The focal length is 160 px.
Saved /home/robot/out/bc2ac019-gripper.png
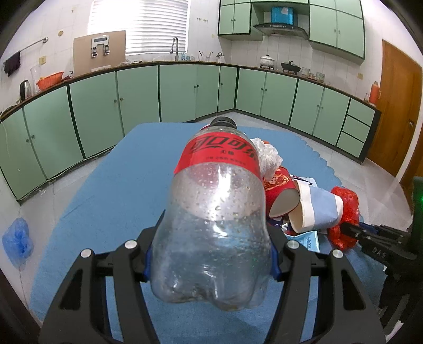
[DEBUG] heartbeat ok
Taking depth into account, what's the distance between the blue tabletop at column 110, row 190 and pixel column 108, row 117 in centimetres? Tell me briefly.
Just about 128 centimeters.
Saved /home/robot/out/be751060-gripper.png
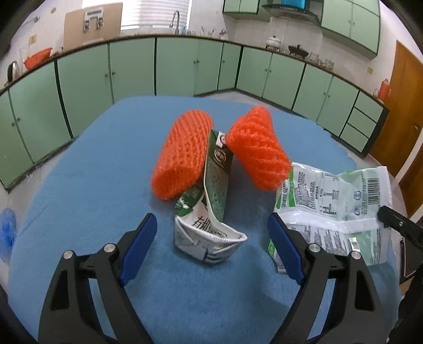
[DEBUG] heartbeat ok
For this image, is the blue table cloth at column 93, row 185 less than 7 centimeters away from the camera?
no
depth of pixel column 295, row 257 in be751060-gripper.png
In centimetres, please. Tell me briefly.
Estimated at 7 centimeters.
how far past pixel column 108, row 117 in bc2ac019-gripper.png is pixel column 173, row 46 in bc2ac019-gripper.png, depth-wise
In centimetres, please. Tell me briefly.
That's about 47 centimeters.
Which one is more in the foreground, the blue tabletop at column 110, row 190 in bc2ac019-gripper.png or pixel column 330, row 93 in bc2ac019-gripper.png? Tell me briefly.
The blue tabletop at column 110, row 190 in bc2ac019-gripper.png is the nearer one.
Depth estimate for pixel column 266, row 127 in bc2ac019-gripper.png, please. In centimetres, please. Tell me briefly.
Estimated at 201 centimeters.
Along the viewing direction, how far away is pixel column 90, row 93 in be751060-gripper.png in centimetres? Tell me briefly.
Around 87 centimeters.
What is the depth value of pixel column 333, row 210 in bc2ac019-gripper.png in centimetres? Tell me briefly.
Its depth is about 17 centimeters.
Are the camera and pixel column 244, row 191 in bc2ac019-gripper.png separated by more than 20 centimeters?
no
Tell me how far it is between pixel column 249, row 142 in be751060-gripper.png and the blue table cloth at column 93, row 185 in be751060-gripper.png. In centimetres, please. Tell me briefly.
Estimated: 18 centimeters.
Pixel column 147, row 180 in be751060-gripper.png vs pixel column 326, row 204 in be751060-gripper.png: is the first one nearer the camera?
no
